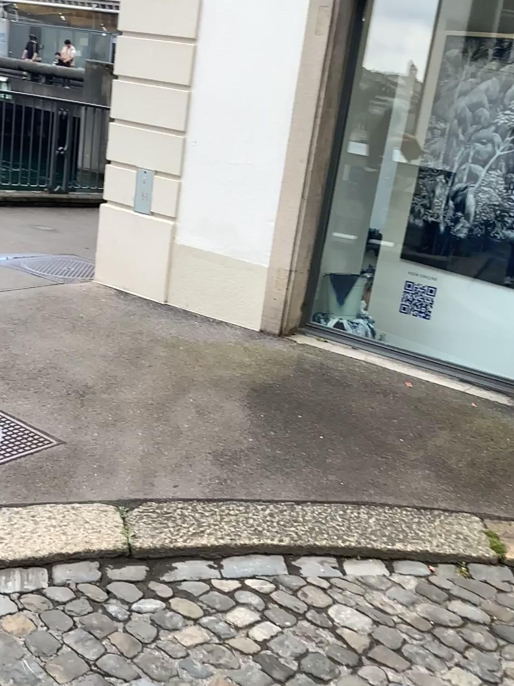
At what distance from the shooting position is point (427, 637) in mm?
2273

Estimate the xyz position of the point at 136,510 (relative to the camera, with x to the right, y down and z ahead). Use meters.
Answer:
(-0.43, 0.60, 2.76)

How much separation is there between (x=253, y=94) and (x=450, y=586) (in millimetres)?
3304

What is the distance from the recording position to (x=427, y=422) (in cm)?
383

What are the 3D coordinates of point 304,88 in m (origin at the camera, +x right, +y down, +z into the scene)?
(0.28, -1.49, 4.60)

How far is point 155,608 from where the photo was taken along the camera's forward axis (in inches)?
89.2

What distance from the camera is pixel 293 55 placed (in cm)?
461

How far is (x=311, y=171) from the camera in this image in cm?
475

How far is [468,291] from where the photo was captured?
4606 millimetres

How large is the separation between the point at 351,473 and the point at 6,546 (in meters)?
1.43

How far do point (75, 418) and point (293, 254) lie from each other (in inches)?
78.4

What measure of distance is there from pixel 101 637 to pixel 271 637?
481mm

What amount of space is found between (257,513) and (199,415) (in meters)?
0.85

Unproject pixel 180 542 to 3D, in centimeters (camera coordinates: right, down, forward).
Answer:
(-26, 69, 265)

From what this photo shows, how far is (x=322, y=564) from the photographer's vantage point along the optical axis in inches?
103

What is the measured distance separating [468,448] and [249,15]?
291 centimetres

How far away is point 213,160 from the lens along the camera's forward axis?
5.03m

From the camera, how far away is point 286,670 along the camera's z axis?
2.06 meters
